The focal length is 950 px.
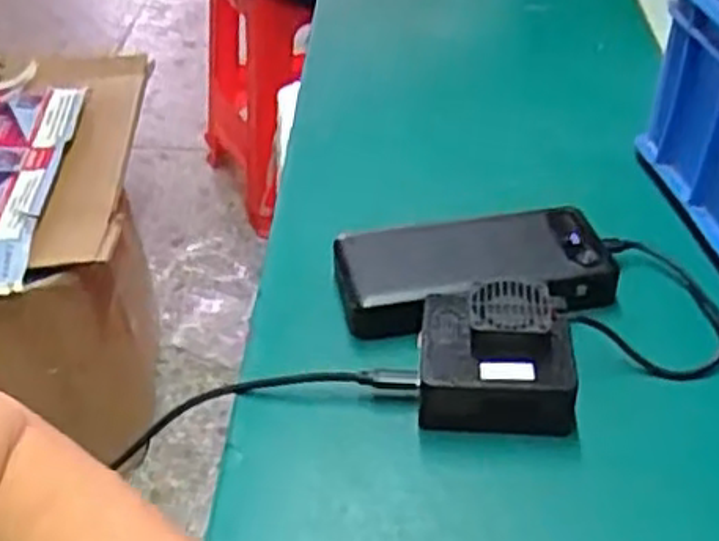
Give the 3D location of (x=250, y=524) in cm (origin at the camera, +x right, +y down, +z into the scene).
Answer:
(-5.0, 11.7, 43.4)

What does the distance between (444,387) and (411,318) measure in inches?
2.82

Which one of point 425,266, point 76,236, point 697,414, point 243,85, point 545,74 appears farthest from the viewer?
point 243,85

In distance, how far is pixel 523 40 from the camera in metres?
0.886

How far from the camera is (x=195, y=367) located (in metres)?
1.577

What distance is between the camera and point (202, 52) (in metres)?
2.387

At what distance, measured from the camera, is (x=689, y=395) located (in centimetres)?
50.3

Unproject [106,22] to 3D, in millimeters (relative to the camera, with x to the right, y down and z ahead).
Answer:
(-704, -688, 2648)

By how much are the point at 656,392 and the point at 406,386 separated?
13.4 centimetres

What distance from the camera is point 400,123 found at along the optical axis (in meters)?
0.814

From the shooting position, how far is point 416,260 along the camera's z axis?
0.553 metres

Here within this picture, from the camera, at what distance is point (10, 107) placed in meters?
1.401

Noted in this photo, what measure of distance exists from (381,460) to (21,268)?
804mm

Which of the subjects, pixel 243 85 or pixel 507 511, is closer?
pixel 507 511

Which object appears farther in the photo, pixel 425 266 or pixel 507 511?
pixel 425 266

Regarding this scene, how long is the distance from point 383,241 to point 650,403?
0.584 feet

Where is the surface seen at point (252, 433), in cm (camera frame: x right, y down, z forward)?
(-5.4, 8.2, 47.8)

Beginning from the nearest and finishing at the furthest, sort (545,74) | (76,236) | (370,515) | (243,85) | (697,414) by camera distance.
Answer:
1. (370,515)
2. (697,414)
3. (545,74)
4. (76,236)
5. (243,85)

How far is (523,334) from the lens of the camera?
47.8cm

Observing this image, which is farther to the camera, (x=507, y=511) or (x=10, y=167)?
(x=10, y=167)

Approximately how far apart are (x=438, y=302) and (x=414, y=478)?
0.335ft

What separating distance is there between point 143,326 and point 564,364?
3.712ft

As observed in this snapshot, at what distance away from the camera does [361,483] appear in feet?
1.488
